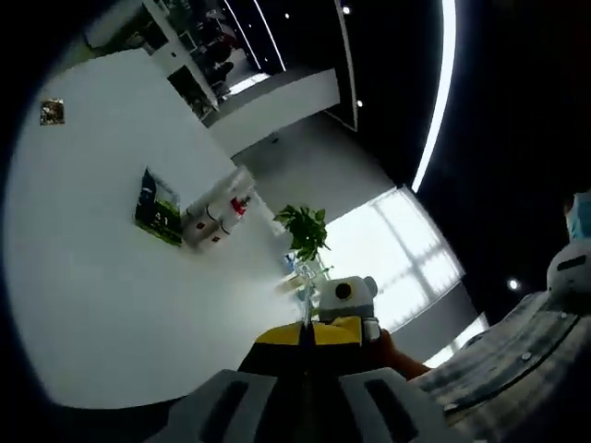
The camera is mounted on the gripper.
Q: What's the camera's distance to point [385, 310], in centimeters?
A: 223.0 cm
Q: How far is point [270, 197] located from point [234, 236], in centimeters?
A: 251.8 cm
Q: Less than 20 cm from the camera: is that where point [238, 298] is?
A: no
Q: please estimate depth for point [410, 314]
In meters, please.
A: 2.138 m
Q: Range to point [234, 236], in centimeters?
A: 62.9 cm
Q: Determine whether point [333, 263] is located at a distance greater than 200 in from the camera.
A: no
